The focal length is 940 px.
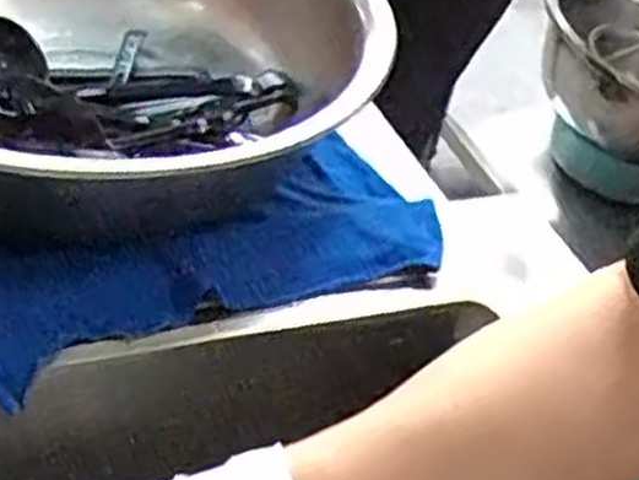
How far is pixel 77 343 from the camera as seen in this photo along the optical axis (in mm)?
453

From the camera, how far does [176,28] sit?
668mm

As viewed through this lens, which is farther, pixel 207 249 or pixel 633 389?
pixel 207 249

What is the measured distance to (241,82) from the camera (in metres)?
0.604

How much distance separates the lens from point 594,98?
68.51 inches

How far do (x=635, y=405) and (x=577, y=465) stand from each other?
0.109ft

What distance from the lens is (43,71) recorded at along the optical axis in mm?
617

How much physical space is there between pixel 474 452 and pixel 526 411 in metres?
0.027

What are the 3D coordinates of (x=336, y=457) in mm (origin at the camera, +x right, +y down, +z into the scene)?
(7, 87, 373)

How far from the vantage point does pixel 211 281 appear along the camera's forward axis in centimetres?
48.7

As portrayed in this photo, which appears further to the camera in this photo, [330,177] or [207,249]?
[330,177]

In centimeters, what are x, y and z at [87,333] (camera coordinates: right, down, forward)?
(-11.5, 4.6, 45.6)

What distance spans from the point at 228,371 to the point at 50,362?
0.096 meters

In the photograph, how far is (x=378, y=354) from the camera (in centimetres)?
52.6

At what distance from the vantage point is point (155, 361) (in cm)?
46.8

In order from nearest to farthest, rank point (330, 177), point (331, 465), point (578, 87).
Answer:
point (331, 465), point (330, 177), point (578, 87)

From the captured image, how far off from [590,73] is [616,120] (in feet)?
0.320

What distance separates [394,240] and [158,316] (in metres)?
0.147

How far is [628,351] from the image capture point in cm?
37.6

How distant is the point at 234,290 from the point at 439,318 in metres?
0.118

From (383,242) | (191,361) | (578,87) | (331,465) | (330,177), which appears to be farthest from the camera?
(578,87)

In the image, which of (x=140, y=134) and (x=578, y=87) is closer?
(x=140, y=134)

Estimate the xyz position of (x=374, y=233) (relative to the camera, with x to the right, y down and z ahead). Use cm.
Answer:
(3.1, -0.3, 54.2)
